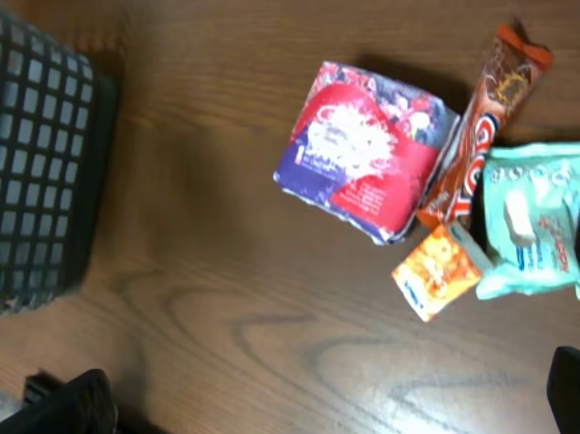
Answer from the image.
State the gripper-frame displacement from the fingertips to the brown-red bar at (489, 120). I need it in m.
right by 0.131, then up by 0.015, then forward by 0.271
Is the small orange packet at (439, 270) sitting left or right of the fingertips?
right
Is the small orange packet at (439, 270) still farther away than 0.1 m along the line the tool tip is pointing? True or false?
true
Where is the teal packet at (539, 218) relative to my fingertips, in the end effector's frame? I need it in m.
right by 0.159, then down by 0.046, then forward by 0.219
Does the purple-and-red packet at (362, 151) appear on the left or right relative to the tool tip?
right
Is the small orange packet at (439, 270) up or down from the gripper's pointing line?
down
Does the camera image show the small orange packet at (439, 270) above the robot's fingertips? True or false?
true
